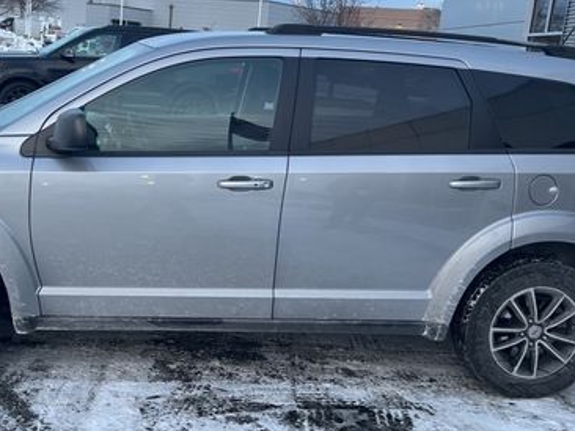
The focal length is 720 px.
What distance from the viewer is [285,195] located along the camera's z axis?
3.70m

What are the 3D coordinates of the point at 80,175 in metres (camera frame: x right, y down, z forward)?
(-1.04, -0.20, 3.56)

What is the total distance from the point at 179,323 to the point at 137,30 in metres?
9.76

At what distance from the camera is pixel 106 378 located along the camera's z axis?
3.89m

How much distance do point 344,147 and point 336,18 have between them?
1307 inches

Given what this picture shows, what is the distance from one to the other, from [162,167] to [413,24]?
77.5 m

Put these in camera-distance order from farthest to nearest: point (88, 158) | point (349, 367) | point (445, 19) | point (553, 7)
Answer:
point (445, 19), point (553, 7), point (349, 367), point (88, 158)

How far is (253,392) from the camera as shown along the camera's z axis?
12.7 feet

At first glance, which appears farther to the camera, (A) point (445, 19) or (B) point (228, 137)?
(A) point (445, 19)

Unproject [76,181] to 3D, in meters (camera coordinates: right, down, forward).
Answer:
(-1.07, -0.17, 3.56)

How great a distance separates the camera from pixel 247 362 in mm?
4237

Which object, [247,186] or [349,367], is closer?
[247,186]

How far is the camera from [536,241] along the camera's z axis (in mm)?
3939

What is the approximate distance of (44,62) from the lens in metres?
12.4

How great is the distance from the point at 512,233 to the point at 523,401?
3.18 feet

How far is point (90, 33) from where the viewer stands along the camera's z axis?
1238 centimetres

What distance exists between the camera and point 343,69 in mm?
3880

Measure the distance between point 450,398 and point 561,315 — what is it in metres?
0.76

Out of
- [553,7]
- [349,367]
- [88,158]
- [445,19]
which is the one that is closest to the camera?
[88,158]

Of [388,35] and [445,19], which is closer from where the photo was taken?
[388,35]

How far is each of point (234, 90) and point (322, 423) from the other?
1774 mm

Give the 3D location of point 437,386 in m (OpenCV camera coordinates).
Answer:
(0.85, 0.98, 4.17)

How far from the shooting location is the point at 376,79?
3904mm
